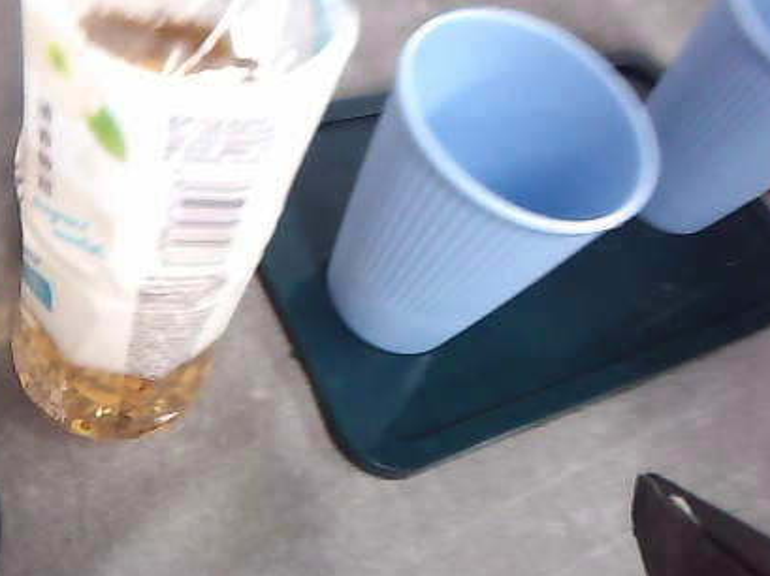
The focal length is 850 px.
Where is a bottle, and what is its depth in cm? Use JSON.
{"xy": [189, 19], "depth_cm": 14.7}
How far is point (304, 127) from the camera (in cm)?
16.9
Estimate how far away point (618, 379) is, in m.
0.349
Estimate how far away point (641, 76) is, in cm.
45.5
